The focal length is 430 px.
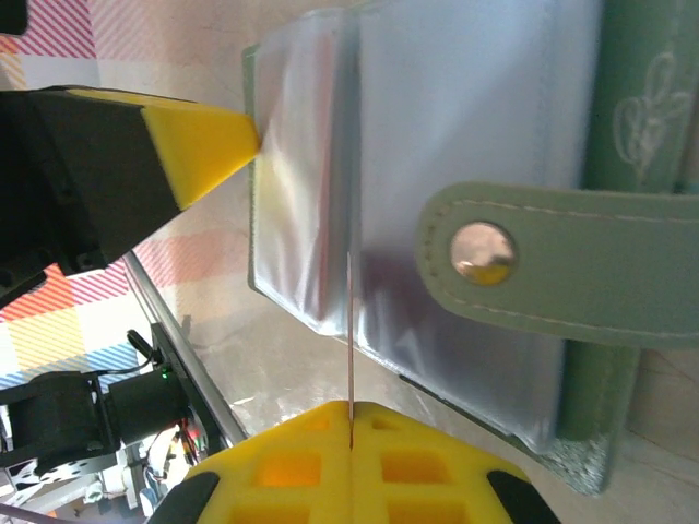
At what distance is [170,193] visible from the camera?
0.15 m

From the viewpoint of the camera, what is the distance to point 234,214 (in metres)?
0.23

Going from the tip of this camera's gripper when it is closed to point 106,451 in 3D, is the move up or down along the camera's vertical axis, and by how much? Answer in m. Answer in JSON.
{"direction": "down", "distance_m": 0.129}

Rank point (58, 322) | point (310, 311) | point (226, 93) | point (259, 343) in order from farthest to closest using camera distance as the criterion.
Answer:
point (58, 322) > point (259, 343) > point (226, 93) > point (310, 311)

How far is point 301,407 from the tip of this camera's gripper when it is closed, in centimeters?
12.5

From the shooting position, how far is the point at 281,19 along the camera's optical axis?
156 mm

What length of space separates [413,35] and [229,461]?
0.10 metres

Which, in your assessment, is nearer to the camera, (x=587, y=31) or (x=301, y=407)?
(x=587, y=31)

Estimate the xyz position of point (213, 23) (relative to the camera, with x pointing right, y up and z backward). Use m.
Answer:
(-0.064, 0.117, -0.207)

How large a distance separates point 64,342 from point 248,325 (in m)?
0.58

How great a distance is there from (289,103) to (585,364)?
0.11 metres

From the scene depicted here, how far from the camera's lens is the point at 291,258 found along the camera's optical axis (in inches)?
5.93

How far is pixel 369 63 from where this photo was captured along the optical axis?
4.43 inches

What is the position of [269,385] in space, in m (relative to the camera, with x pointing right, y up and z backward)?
(-0.042, -0.069, -0.241)

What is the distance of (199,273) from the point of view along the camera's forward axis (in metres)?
0.31

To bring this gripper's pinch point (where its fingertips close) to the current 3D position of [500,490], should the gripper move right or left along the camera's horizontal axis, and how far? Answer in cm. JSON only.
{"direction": "right", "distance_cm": 2.0}

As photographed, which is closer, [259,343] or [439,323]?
[439,323]

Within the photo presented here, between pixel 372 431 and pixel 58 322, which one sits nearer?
pixel 372 431

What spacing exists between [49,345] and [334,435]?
74.7 centimetres

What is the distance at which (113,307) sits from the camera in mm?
694

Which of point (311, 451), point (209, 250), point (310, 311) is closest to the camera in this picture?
point (311, 451)

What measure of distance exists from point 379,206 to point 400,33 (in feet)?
0.14

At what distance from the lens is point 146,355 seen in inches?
18.78

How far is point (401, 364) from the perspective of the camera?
12.0 cm

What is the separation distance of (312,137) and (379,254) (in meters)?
0.04

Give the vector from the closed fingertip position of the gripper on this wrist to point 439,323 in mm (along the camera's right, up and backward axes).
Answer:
(22, 20, -14)

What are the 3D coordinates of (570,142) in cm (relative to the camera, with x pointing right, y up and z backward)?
(4.0, 2.2, -7.6)
